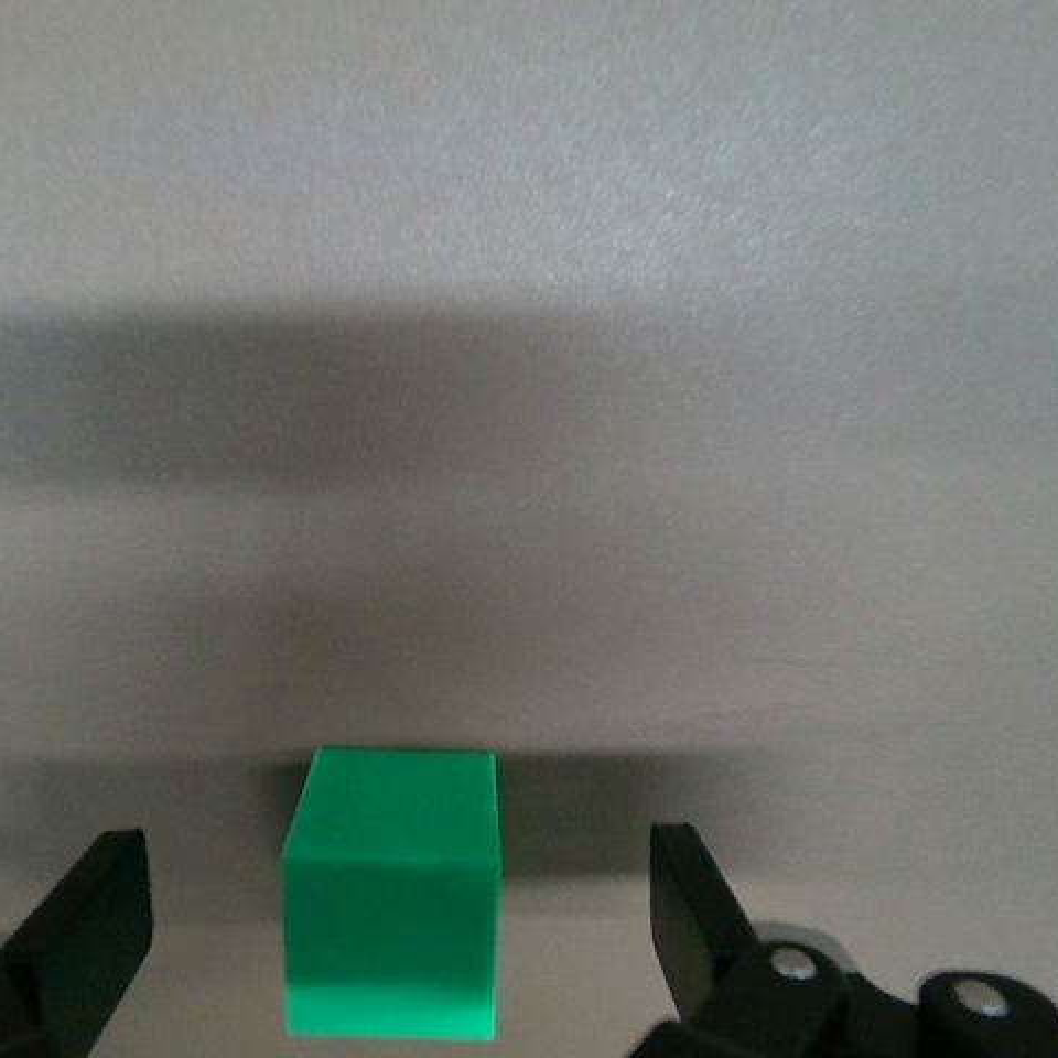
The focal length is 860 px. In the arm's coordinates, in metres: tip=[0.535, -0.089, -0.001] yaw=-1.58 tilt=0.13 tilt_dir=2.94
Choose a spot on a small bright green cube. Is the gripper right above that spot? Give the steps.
Small bright green cube: at (391, 860)
Spot straight below the gripper: (401, 842)
Offset right in the image ≈ 0.001 m
Offset up in the image ≈ 0.016 m, after correcting for the viewing angle (in raw pixels, the point is below the landing spot)
Image right, in the arm's axes = (cos(yaw), sin(yaw)) = (cos(-1.58), sin(-1.58)) = (-0.009, -1.000)
Image up, in the arm's axes = (-sin(yaw), cos(yaw)) = (1.000, -0.009)
Move = offset right × image right + offset up × image up = 0.001 × (-0.009, -1.000) + 0.016 × (1.000, -0.009) = (0.016, -0.001) m
Goal = tip + move = (0.535, -0.089) + (0.016, -0.001) = (0.551, -0.090) m
Distance to move = √(0.016² + (-0.001)²) = 0.016 m
Lined up (within 0.02 m)? 0.016 < 0.02, so yes
